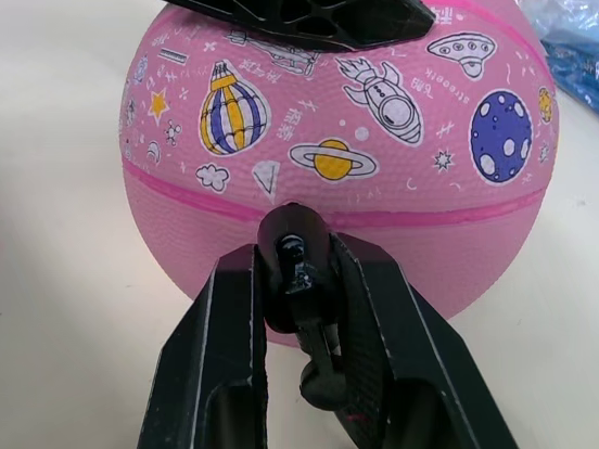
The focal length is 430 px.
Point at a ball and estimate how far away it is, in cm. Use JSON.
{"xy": [340, 133], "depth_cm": 10.3}
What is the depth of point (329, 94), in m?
0.10
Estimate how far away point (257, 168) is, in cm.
10.8
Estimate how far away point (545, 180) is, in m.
0.13
